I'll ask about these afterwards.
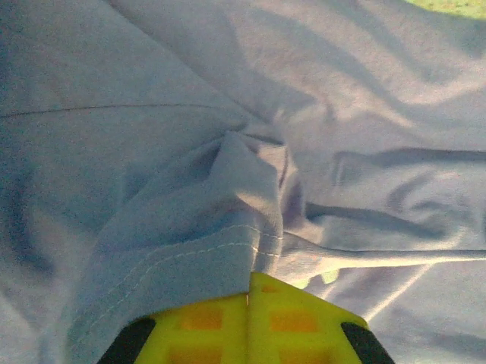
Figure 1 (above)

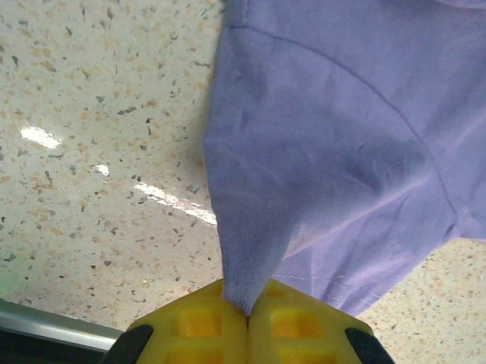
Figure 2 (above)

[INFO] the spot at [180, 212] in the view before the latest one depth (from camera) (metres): 0.11
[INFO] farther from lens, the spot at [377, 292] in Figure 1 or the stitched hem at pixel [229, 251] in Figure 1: spot at [377, 292] in Figure 1
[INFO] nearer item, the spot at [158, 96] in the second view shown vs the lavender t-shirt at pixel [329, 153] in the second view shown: spot at [158, 96] in the second view shown
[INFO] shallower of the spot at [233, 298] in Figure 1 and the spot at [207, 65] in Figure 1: spot at [233, 298] in Figure 1
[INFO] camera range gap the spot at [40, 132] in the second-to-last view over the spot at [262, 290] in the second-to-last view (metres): 0.05
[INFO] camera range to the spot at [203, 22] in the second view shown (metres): 0.11
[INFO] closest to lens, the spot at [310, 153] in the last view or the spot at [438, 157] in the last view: spot at [310, 153] in the last view
